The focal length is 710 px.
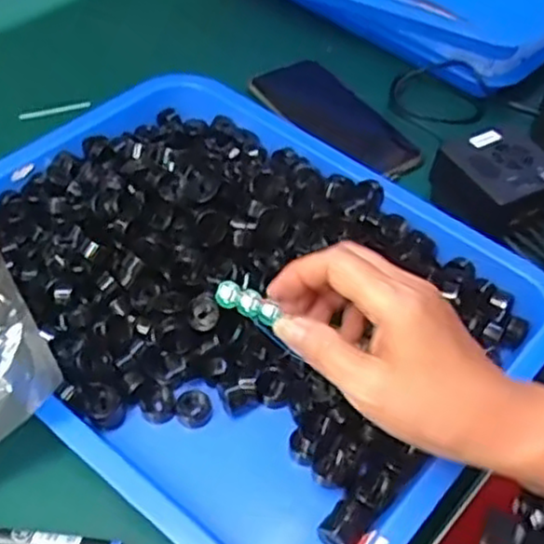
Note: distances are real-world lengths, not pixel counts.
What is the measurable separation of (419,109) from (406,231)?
0.600 feet

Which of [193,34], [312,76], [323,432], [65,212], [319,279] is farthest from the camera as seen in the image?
[193,34]

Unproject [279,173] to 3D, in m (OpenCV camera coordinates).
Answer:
(0.006, -0.074, 0.550)

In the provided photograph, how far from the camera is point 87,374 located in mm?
421

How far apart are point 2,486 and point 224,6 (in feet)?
1.772

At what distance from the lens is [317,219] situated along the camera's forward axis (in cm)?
49.8

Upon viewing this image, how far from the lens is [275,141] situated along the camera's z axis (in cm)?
57.5

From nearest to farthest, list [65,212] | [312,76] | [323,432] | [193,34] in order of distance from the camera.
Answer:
[323,432] → [65,212] → [312,76] → [193,34]

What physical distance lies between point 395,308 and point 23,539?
0.225m

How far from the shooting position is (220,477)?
41.3cm

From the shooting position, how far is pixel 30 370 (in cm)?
38.3

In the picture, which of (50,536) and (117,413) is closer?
(50,536)

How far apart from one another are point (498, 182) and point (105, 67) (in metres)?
0.437

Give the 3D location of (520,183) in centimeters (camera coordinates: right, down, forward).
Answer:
(18.1, -6.4, 52.3)

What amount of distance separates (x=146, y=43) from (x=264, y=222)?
1.237 feet

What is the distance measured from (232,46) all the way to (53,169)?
317mm

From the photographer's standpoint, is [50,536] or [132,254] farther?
[132,254]

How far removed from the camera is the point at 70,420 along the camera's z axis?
1.282ft

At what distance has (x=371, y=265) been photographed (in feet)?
1.160

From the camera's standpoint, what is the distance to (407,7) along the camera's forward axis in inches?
25.40

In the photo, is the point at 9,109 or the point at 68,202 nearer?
the point at 68,202

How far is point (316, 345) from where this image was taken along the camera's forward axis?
1.179ft

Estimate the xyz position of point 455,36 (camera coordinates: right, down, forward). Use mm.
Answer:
(158, -201, 624)
